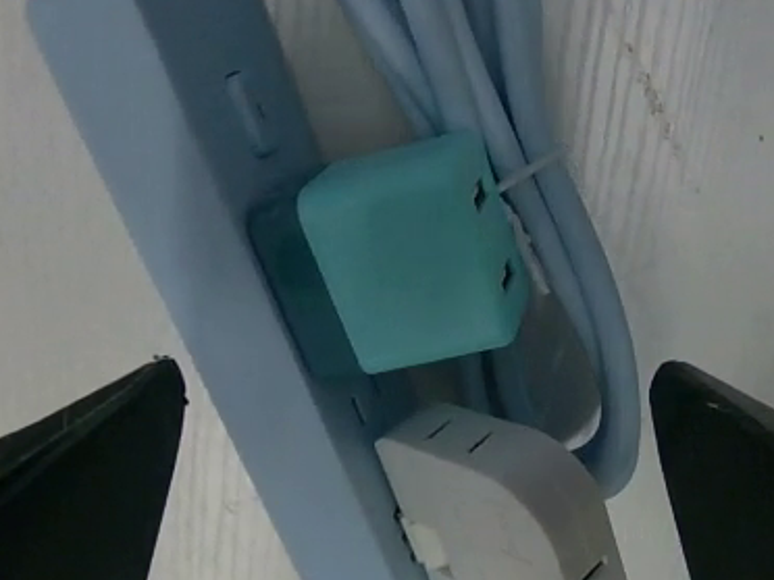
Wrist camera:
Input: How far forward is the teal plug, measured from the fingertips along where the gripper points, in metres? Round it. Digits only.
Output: 0.02
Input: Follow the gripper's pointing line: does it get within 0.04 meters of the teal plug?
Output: Yes.
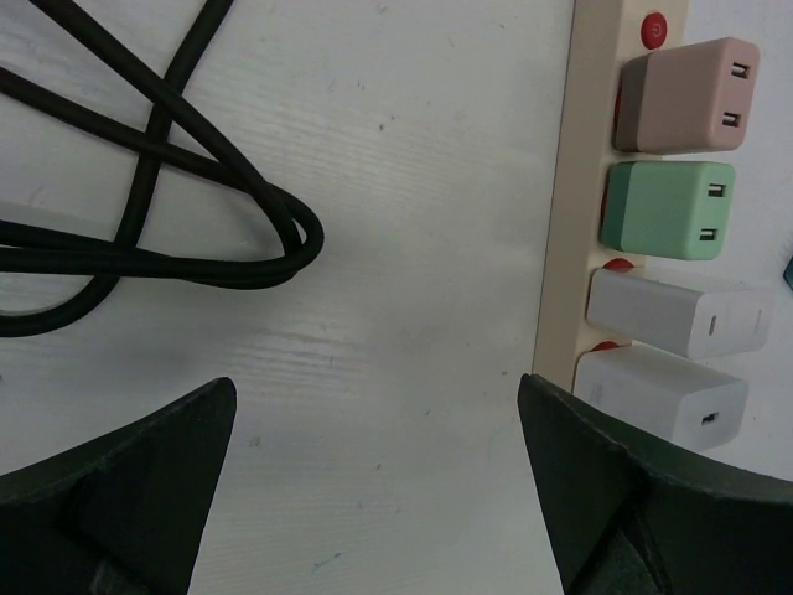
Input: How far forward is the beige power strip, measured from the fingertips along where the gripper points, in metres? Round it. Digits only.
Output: 0.16
